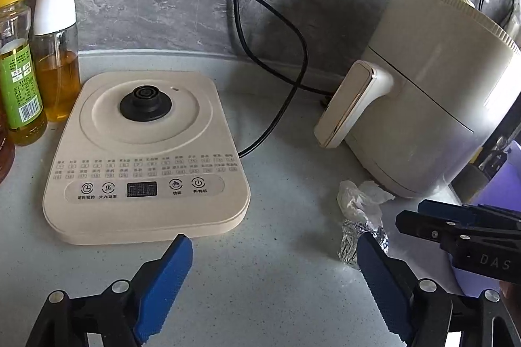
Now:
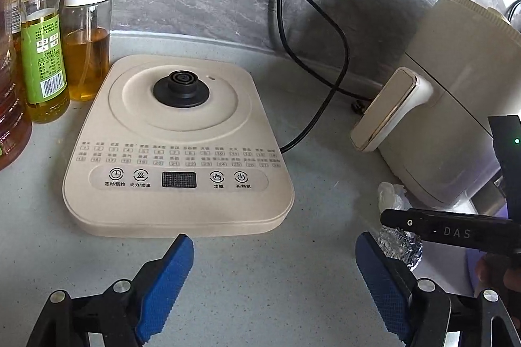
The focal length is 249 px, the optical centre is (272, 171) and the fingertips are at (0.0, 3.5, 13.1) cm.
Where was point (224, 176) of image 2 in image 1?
[182, 183]
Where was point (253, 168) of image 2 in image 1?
[210, 173]
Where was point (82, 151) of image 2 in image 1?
[58, 170]
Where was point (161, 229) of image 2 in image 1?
[128, 235]
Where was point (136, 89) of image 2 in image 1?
[104, 107]
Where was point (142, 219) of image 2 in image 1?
[113, 227]
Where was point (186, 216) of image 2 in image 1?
[149, 222]
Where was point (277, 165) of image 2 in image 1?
[234, 169]
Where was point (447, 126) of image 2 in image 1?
[412, 116]
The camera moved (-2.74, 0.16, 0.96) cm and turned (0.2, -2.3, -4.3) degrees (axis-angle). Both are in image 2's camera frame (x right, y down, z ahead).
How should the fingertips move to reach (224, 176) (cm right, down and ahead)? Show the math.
Match in image 1: (182, 183)
Lens distortion: too large to triangulate
Depth ≈ 17.5 cm
Right of the camera = (x − centre x) × depth ÷ focal length = (224 − 272) × 17.5 ÷ 249 = -3.4 cm
Down from the camera = (y − centre y) × depth ÷ focal length = (176 − 171) × 17.5 ÷ 249 = 0.4 cm
Offset = (right, down, depth) − fingertips = (-3.4, 0.4, 17.5) − (0.0, 3.5, 13.1) = (-3.4, -3.1, 4.4) cm
Would the fingertips close on that exact spot? no
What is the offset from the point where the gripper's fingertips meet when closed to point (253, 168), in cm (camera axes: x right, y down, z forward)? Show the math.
Match in image 1: (210, 173)
Lens distortion: small
With the camera's turn undone = (210, 173) rotated by (-0.2, 2.3, 4.3) degrees = (220, 170)
Disparity in x = 220 − 253 = -33 px
Pixels from centre = 220 − 272 = -52 px
Depth = (focal length × move right − pixels from centre × move ahead) ÷ disparity = (249 × (-2.74) − (-52) × 0.96) ÷ (-33) = (-682.26 − (-49.92)) ÷ (-33) = -632.34 ÷ (-33) = 19.2 cm
Right of the camera = (x − centre x) × depth ÷ focal length = (253 − 272) × 19.2 ÷ 249 = -1.5 cm
Down from the camera = (y − centre y) × depth ÷ focal length = (168 − 171) × 19.2 ÷ 249 = -0.2 cm
Offset = (right, down, depth) − fingertips = (-1.5, -0.2, 19.2) − (0.0, 3.5, 13.1) = (-1.5, -3.7, 6.1) cm
Would the fingertips close on that exact spot? no
